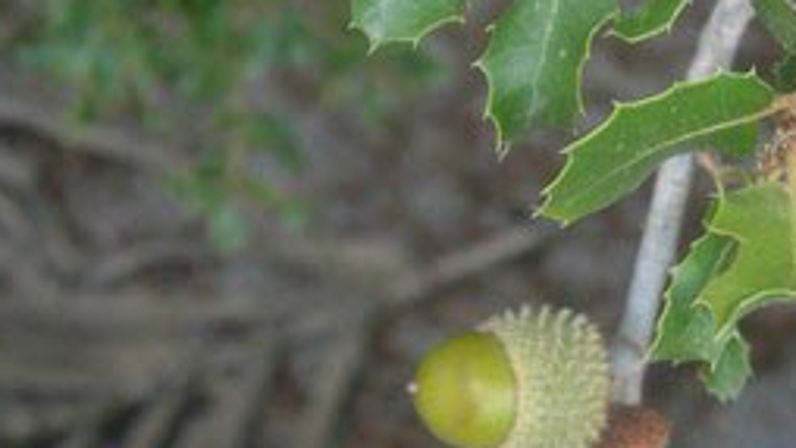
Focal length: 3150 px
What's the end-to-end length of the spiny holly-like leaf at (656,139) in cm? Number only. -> 2.8
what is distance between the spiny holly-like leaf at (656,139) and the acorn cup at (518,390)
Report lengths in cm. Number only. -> 6.4
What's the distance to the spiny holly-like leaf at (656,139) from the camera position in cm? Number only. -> 33.8
